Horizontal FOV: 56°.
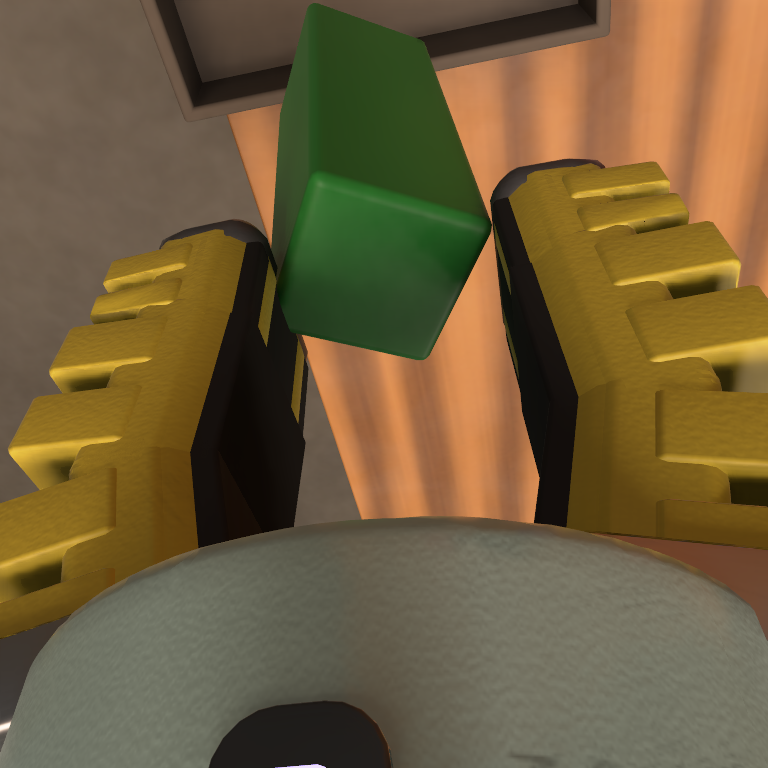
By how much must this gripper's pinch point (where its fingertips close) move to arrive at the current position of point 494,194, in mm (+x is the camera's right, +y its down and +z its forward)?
(15, -18, -6)

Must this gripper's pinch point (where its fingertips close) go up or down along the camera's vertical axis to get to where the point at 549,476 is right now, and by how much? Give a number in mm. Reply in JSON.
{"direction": "down", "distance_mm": 20}

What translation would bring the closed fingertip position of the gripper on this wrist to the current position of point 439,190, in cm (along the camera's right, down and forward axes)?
(0.7, -1.9, -0.3)

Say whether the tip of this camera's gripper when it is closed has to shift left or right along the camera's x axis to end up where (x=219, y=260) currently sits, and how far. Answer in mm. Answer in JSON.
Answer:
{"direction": "left", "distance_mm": 26}

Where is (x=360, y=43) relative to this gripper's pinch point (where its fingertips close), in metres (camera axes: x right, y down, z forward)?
(-0.007, -0.063, 0.041)

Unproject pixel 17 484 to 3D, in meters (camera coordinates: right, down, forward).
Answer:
(-0.907, 0.249, 1.799)

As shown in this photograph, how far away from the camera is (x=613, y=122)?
0.356 m

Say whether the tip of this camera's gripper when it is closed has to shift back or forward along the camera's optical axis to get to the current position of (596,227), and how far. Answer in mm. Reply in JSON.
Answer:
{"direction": "back", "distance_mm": 23}

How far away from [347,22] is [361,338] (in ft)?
0.281

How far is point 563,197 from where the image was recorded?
0.102 meters

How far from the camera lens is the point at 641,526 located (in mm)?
63

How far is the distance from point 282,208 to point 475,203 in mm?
38

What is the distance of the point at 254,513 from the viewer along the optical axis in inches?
3.66

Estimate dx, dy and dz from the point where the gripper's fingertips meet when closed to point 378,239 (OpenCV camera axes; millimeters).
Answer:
(-2, -11, -5)

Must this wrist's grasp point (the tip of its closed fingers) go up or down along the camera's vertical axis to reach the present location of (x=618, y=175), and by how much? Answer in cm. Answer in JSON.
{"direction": "up", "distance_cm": 1.8}

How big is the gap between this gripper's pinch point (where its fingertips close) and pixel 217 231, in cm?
3.1

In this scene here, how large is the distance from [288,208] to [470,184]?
0.031m

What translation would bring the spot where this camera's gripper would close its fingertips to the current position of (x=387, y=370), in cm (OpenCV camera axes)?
(0.1, 0.3, 33.9)

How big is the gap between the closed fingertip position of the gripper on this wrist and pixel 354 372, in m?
0.339

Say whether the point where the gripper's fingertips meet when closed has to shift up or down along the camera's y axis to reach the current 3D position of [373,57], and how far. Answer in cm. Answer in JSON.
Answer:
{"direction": "up", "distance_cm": 5.8}
